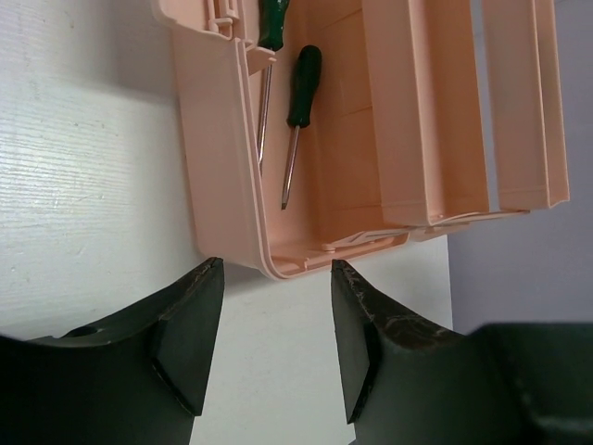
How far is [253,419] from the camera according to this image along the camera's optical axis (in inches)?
14.32

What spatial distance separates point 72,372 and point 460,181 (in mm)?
396

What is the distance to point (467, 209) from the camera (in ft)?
1.224

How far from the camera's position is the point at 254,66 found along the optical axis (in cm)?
27.1

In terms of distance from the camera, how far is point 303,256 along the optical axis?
30.2cm

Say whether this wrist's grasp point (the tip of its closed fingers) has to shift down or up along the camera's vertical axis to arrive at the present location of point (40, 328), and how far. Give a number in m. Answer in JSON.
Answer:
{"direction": "down", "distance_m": 0.052}

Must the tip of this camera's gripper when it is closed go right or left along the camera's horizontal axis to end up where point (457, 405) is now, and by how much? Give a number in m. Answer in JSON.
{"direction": "right", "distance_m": 0.026}

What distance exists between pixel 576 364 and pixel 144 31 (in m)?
0.359

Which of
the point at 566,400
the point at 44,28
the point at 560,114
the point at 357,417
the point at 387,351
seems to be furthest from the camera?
the point at 560,114

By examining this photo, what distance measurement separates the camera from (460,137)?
378 mm

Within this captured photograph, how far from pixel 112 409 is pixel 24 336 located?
227mm

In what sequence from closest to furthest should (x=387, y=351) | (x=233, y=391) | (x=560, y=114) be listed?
(x=387, y=351)
(x=233, y=391)
(x=560, y=114)

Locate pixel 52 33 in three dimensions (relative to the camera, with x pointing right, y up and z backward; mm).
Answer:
(-169, 137, -257)

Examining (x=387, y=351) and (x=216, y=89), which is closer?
(x=387, y=351)

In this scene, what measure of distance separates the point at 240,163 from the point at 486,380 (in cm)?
22.9

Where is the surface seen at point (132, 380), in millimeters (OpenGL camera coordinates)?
(-28, -28, -65)

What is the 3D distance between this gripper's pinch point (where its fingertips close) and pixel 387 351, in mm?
91

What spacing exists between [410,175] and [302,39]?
237mm

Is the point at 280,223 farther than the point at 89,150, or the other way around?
the point at 280,223

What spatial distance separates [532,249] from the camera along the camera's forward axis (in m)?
0.710

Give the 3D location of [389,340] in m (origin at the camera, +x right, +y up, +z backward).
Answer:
(0.018, -0.021, -0.066)

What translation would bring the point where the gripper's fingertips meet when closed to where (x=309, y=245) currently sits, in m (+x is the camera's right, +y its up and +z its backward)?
(0.028, -0.005, -0.261)

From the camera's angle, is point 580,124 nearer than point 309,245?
No

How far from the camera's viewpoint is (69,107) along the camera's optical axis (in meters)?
0.262

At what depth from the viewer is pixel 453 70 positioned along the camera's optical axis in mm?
369

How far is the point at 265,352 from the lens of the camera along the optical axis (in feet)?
1.252

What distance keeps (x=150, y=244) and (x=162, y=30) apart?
7.44 inches
